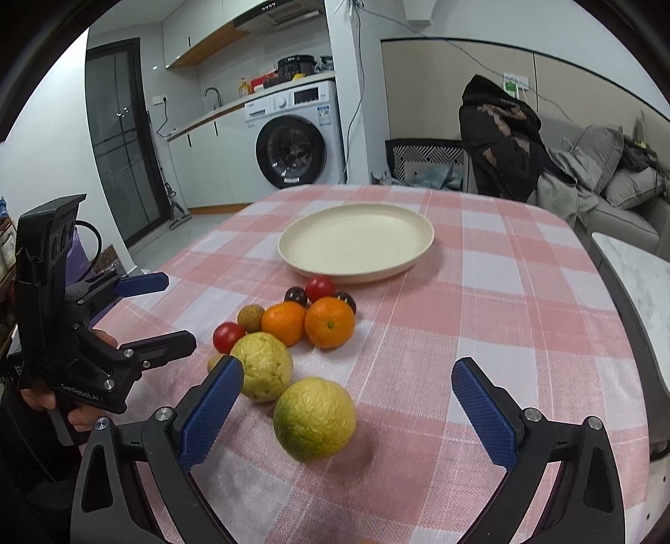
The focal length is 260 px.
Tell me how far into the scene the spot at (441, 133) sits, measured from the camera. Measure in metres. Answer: 1.396 metres
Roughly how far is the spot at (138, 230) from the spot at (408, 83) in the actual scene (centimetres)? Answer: 238.6 centimetres
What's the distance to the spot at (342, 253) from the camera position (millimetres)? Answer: 340 millimetres
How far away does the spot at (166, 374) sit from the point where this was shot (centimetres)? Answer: 19.4 centimetres
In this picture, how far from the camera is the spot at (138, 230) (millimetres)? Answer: 1630 millimetres
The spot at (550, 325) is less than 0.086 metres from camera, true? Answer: no
